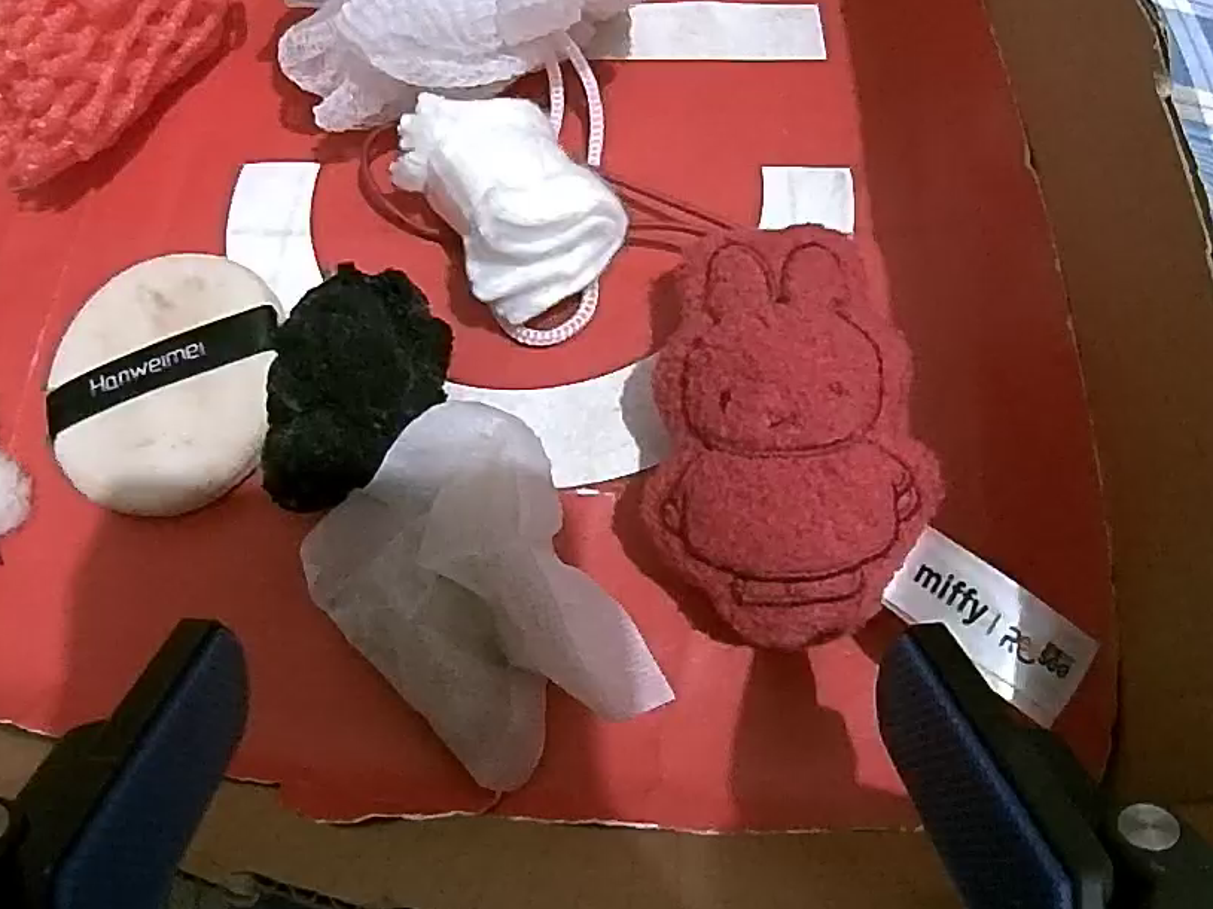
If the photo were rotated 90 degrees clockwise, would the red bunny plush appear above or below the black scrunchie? below
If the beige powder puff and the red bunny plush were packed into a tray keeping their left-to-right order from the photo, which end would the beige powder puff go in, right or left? left
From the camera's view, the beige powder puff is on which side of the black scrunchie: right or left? left
